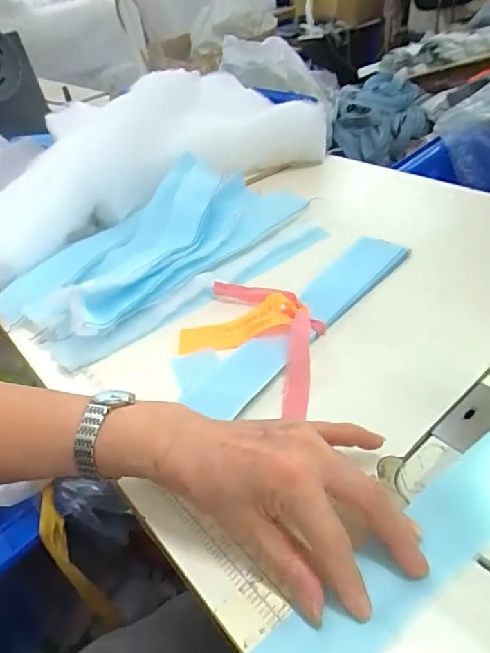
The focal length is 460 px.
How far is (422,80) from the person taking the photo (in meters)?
1.478

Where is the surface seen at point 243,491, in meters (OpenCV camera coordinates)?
(-0.001, 0.085, 0.236)

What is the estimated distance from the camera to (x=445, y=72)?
4.770ft

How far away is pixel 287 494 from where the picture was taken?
227 mm

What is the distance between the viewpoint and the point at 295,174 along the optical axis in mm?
675

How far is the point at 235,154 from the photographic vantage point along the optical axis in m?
0.646

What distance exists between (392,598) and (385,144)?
136.7 centimetres

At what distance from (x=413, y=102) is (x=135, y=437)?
56.75 inches

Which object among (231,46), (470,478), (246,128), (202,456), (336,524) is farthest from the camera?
(231,46)

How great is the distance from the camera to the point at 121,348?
0.421 meters

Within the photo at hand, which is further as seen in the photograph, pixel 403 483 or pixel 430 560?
pixel 403 483

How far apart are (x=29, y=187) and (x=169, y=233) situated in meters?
0.186

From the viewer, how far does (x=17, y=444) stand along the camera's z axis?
0.273 metres

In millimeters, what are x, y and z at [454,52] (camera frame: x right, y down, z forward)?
(653, -856, 1431)

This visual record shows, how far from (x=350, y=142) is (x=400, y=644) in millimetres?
1446

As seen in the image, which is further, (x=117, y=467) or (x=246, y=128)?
(x=246, y=128)

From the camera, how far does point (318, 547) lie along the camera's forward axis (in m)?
0.224

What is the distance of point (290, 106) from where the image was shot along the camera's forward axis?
0.652 meters

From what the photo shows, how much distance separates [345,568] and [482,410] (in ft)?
0.527

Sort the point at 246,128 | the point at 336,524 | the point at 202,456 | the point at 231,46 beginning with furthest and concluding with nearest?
the point at 231,46 → the point at 246,128 → the point at 202,456 → the point at 336,524

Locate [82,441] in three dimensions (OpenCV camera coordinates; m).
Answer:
(-0.092, 0.065, 0.260)

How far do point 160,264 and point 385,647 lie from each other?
0.376 m

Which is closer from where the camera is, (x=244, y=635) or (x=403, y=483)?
(x=244, y=635)
